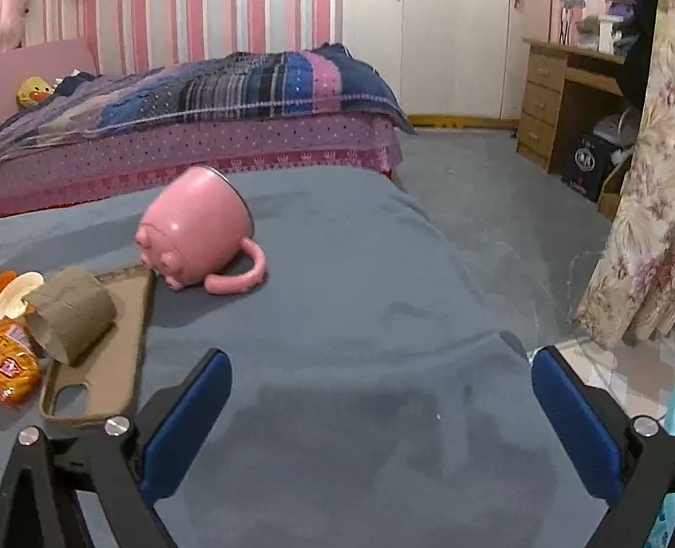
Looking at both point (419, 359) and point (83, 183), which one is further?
point (83, 183)

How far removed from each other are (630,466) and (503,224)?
54.84 inches

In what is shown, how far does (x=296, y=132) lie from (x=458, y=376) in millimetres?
1002

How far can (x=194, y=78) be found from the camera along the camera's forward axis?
1.074 metres

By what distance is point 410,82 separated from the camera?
2205mm

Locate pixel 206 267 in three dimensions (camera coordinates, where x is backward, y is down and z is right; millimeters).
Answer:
(-251, -3, -94)

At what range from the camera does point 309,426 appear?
17.2 cm

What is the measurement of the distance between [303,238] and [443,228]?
107.3 centimetres

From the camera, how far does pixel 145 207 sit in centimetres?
35.3

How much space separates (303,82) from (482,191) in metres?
0.953

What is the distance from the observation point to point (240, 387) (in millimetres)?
192

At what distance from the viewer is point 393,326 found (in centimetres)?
22.1

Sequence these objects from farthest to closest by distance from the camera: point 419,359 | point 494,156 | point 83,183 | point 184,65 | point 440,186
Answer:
point 184,65 > point 494,156 > point 440,186 > point 83,183 > point 419,359

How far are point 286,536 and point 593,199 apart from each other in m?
1.888

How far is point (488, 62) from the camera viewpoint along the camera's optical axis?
2.121 meters

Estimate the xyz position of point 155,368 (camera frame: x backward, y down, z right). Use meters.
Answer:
(-0.201, 0.059, -0.112)

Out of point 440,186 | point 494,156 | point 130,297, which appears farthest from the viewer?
point 494,156

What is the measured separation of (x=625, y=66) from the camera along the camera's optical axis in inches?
35.52

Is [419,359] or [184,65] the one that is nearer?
[419,359]

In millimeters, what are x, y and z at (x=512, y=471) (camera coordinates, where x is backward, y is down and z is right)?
(-142, 97, 79)

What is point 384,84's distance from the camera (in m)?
1.065

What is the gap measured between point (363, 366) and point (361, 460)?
57 millimetres

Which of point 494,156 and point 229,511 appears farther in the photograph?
point 494,156
